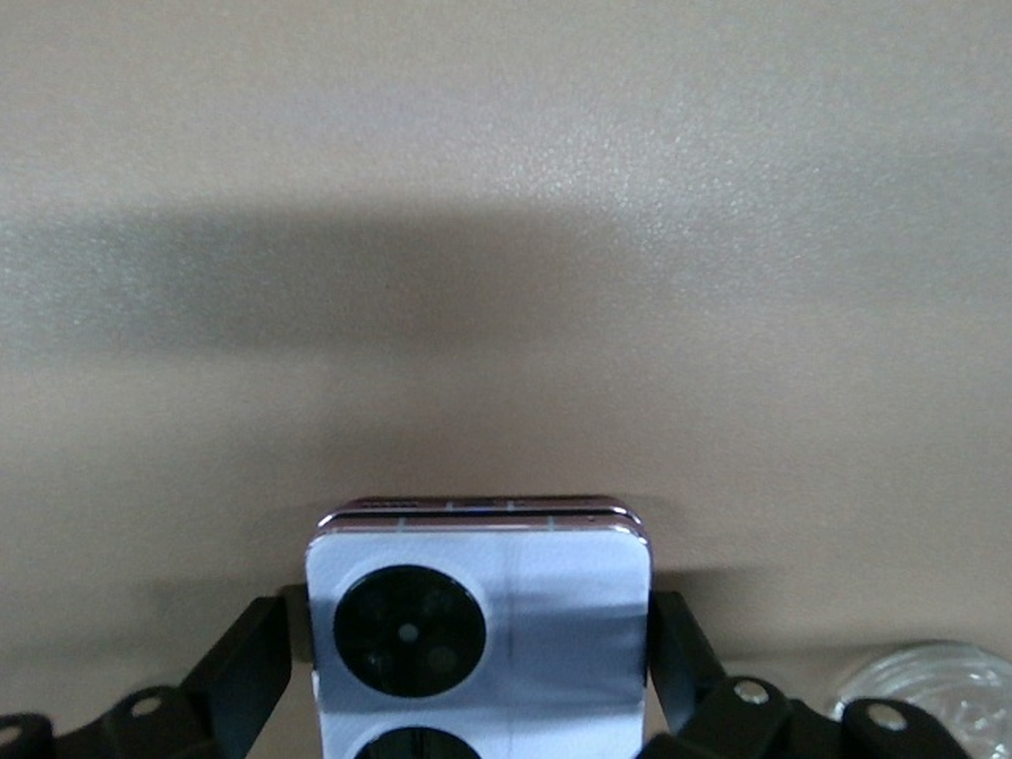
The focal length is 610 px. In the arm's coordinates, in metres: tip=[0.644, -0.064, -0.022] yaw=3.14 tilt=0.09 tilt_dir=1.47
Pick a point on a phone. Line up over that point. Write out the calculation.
Phone: pixel (479, 623)
Going straight down, the gripper lands at: (469, 604)
Gap right in the picture ≈ 0.005 m
Gap up in the picture ≈ 0.013 m (measured in the arm's xy plane; from this camera angle, the point appears below the landing spot)
Picture right, in the arm's axes = (cos(yaw), sin(yaw)) = (cos(3.14), sin(3.14)) = (-1.000, 0.002)
Picture up, in the arm's axes = (-sin(yaw), cos(yaw)) = (-0.002, -1.000)
Move = gap right × picture right + gap up × picture up = 0.005 × (-1.000, 0.002) + 0.013 × (-0.002, -1.000) = (-0.005, -0.013) m
New position = tip + move = (0.644, -0.064) + (-0.005, -0.013) = (0.639, -0.077) m
Length of the move = √((-0.005)² + (-0.013)²) = 0.014 m
Lined up before the move (within 0.02 m)? 0.014 < 0.02, so yes
